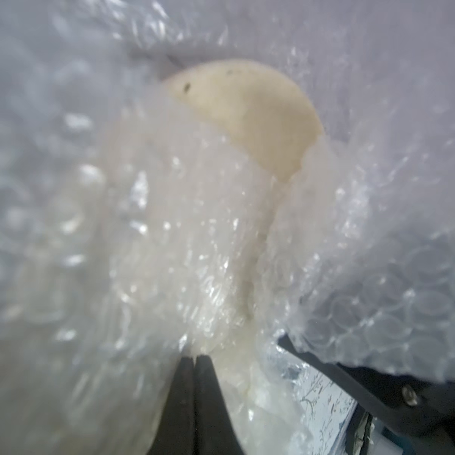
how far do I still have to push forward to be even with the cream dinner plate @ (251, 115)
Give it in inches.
1.0
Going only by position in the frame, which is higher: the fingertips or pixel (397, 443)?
the fingertips
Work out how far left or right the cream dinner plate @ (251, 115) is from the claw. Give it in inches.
0.6 right
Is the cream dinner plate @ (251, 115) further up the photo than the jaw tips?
yes
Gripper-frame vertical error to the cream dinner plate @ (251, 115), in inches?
3.2 up
